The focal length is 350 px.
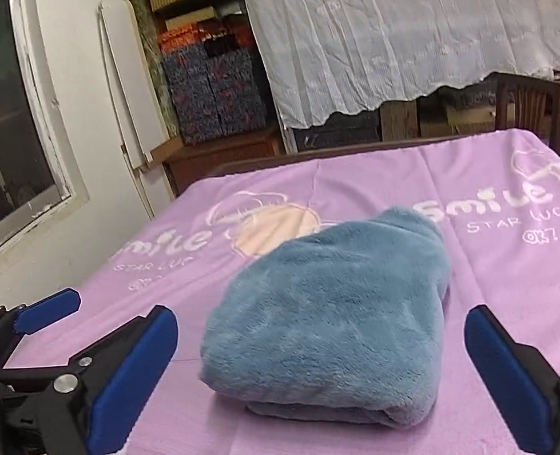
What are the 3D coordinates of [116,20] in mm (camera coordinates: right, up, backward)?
(-856, 1014, -1413)

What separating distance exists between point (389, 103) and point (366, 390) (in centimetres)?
144.9

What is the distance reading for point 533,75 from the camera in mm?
1058

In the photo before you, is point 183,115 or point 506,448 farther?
point 183,115

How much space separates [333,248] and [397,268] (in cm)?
7.3

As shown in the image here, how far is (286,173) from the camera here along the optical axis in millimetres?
845

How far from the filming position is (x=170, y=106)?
182.5 cm

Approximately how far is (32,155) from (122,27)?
776 millimetres

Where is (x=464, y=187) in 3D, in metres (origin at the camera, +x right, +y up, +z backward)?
(0.338, 0.072, -0.584)

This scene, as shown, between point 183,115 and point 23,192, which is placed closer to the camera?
point 23,192

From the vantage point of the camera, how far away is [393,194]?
0.629 meters

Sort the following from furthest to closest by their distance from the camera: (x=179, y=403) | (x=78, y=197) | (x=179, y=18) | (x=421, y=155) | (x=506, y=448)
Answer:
(x=179, y=18) > (x=78, y=197) > (x=421, y=155) > (x=179, y=403) > (x=506, y=448)

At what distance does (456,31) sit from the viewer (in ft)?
3.620

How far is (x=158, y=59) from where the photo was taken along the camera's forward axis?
171.4cm

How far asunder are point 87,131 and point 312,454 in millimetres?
1597

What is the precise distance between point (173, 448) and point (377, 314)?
232 mm

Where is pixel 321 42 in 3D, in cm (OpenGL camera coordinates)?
(15.3, 74.1, -127.3)

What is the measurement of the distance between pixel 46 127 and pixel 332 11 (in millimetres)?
1310

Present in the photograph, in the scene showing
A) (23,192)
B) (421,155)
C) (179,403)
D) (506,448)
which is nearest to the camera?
(506,448)

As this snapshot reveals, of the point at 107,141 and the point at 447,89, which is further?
the point at 107,141

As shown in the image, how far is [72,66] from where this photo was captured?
1281 mm

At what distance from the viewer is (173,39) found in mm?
1658

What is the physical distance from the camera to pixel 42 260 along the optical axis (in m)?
1.187
